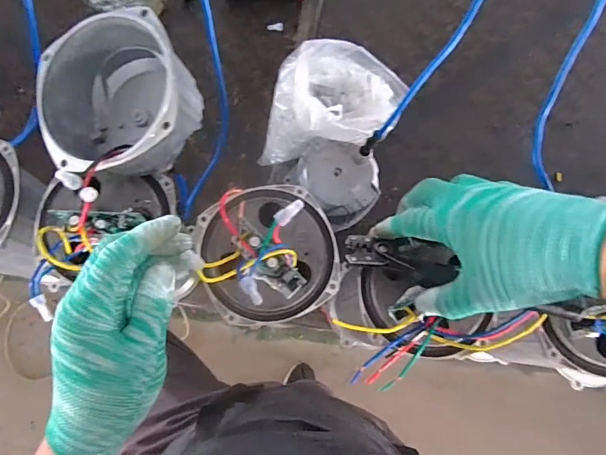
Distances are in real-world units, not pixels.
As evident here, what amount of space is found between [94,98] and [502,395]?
5.312ft

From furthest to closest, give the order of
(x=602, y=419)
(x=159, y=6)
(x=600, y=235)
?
(x=602, y=419) > (x=159, y=6) > (x=600, y=235)

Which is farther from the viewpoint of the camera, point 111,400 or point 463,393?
point 463,393

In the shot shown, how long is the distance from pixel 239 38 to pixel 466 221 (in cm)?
57.5

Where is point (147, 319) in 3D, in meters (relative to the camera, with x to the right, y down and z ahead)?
(-0.100, 0.059, 0.244)

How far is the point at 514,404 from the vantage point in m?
1.474

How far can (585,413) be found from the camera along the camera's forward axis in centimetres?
131.9

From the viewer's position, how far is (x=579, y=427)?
133.0cm

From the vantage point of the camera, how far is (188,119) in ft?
1.181

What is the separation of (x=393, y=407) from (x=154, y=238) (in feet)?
5.333

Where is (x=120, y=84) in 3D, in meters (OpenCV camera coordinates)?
(-0.188, -0.145, 0.402)

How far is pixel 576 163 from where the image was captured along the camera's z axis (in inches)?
28.00

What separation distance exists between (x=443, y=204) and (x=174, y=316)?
1.070 m

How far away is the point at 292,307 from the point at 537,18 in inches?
28.68

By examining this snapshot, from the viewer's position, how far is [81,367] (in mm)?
223

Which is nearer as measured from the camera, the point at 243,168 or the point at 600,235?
the point at 600,235

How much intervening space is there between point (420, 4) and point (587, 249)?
664 millimetres

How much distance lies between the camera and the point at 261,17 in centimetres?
73.0

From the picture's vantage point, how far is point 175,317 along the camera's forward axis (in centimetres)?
122.0

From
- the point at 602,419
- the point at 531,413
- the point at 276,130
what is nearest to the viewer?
the point at 276,130

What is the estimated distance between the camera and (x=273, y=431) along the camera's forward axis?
0.373 meters

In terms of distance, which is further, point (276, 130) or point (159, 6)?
point (159, 6)

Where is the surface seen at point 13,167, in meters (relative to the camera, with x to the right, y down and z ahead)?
(-0.298, -0.061, 0.386)
